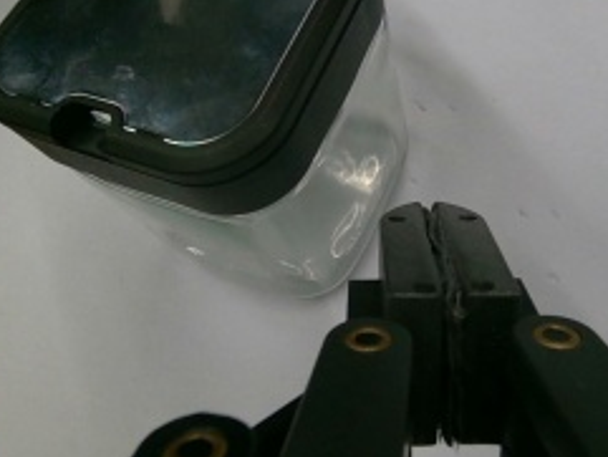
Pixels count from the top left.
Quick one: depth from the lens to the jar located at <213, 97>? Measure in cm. 11.0 cm
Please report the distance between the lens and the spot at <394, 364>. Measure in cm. 6.6 cm
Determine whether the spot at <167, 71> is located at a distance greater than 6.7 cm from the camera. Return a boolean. true
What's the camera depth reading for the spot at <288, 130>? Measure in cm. 10.9 cm
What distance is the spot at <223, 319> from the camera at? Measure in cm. 18.3 cm
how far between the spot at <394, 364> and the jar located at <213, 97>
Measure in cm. 6.8 cm
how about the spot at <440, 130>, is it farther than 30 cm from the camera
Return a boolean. false
